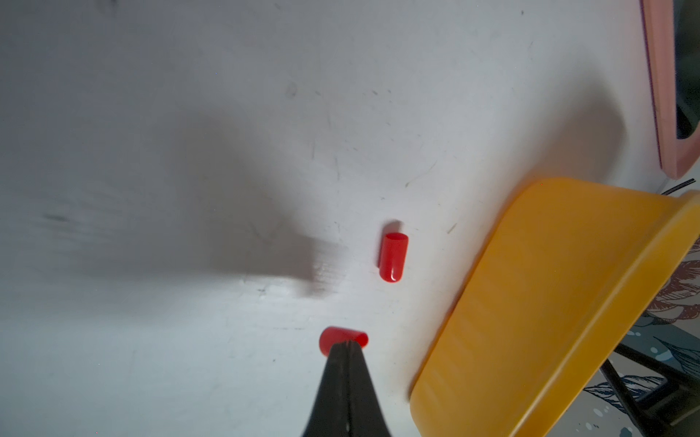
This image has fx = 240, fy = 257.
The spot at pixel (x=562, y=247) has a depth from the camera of 0.130 meters.
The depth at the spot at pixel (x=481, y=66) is 0.108 meters.
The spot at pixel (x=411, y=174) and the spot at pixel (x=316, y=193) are 0.047 meters apart.
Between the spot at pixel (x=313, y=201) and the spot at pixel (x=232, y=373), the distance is 0.085 meters.
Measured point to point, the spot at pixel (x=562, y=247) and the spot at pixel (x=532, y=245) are 0.015 meters apart.
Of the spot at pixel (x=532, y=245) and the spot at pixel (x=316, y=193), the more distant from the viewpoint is the spot at pixel (x=532, y=245).
